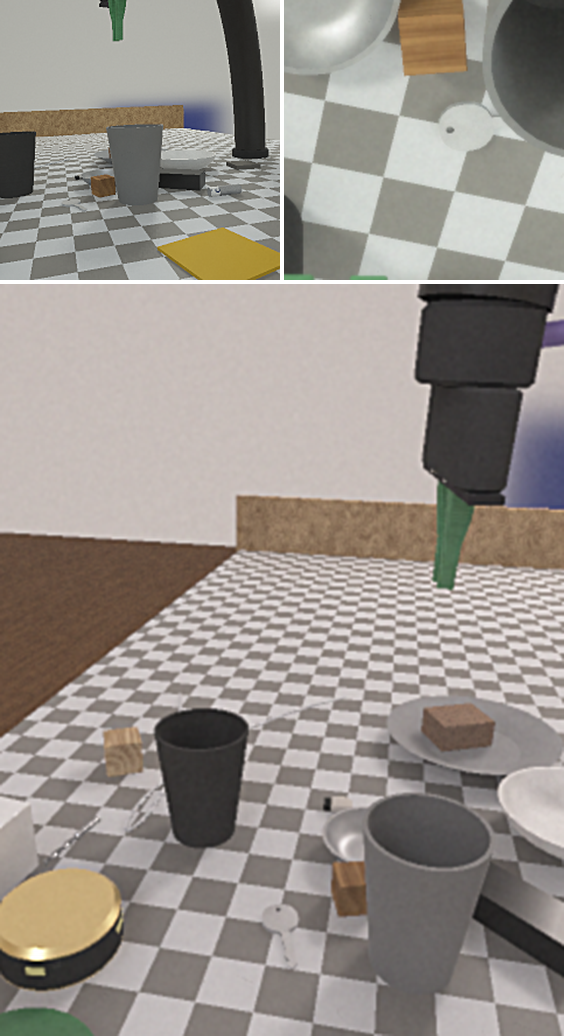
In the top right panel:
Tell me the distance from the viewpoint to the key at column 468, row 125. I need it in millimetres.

About 427 millimetres

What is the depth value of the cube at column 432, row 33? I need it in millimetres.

About 373 millimetres

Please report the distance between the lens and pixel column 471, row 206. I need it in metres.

About 0.457 metres

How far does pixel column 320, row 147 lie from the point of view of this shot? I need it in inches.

About 17.2 inches

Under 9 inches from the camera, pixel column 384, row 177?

No

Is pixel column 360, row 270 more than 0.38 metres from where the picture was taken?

Yes

